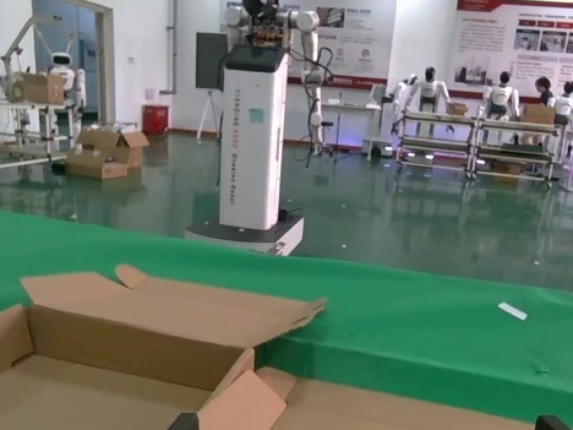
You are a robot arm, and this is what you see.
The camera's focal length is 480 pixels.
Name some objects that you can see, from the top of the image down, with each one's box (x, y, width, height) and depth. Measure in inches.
white humanoid robot: [404, 66, 47, 71], 239.4 in
white humanoid robot: [484, 71, 35, 74], 238.8 in
brown cardboard box: [11, 72, 54, 33], 183.2 in
white humanoid robot: [388, 74, 30, 61], 241.0 in
brown cardboard box: [447, 102, 22, 14], 239.7 in
brown cardboard box: [520, 104, 36, 23], 236.4 in
red box: [142, 105, 27, 31], 263.9 in
brown cardboard box: [66, 143, 61, 37], 185.0 in

